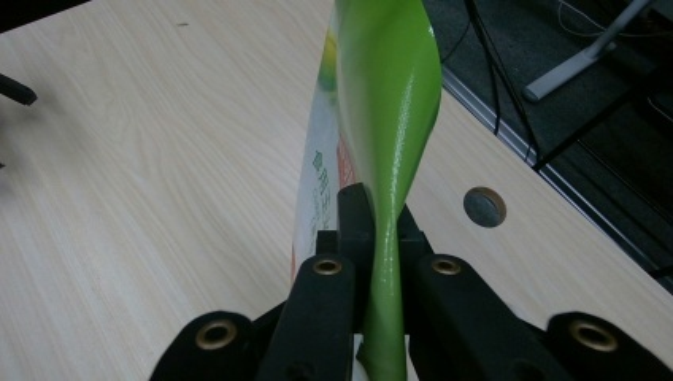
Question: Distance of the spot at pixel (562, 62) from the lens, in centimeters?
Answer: 140.8

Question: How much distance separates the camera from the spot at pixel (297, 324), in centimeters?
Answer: 5.7

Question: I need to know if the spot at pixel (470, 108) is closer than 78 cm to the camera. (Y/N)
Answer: N

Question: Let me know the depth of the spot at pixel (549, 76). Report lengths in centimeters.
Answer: 130.0

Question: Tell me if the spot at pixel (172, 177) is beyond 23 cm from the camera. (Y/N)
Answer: Y

